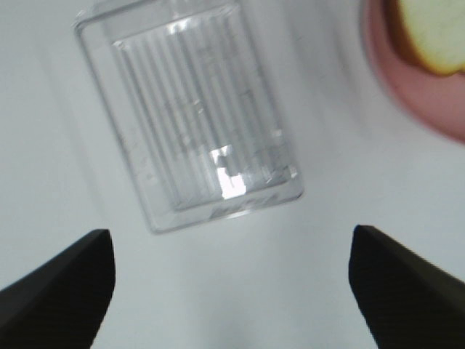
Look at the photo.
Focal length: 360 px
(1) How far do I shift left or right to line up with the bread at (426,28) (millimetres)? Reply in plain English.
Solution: Measured sideways from the fingers, the position of the bread at (426,28) is 161 millimetres to the right.
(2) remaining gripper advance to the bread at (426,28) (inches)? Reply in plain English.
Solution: The bread at (426,28) lies ahead of the gripper tips, along the gripper axis, by 8.1 inches.
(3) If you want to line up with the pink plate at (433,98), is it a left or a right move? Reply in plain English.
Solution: To grasp the pink plate at (433,98), the jaws have to slide right.
